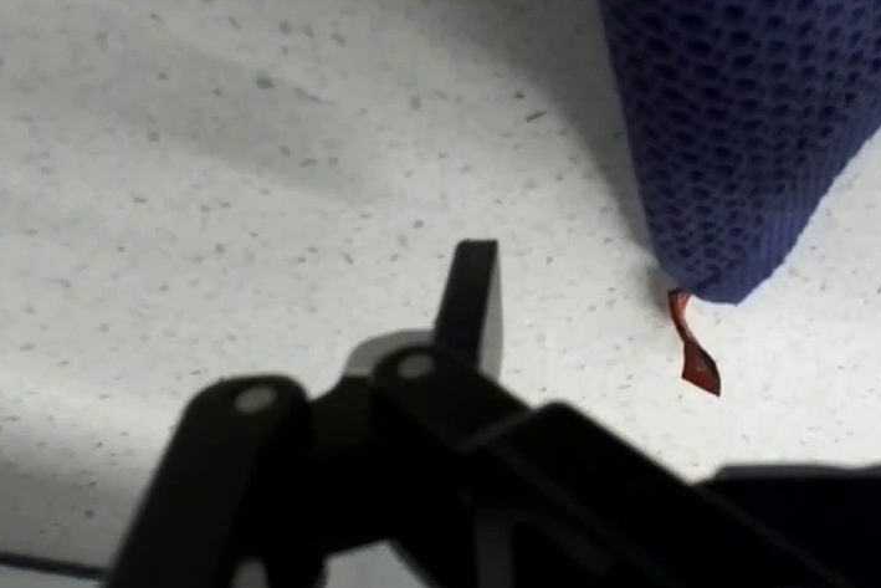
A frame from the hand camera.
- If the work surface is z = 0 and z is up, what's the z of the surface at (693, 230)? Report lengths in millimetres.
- 19 millimeters
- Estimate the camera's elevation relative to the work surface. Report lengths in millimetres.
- 141 millimeters
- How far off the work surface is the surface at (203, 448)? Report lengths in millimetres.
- 88 millimeters
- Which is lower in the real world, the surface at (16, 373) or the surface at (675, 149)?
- the surface at (16, 373)
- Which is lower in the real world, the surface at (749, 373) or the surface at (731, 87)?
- the surface at (749, 373)
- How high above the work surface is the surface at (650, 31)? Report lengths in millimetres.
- 23 millimeters
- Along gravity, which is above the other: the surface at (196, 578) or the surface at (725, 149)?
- the surface at (196, 578)
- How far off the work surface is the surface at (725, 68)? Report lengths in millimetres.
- 26 millimeters
